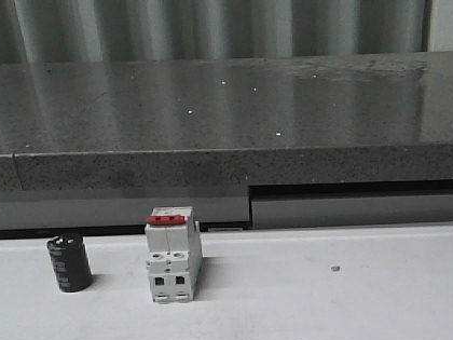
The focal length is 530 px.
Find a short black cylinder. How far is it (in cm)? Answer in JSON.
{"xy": [71, 262], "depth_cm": 47.2}
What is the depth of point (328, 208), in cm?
57.8
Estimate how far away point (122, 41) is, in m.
1.027
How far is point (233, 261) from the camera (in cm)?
52.6
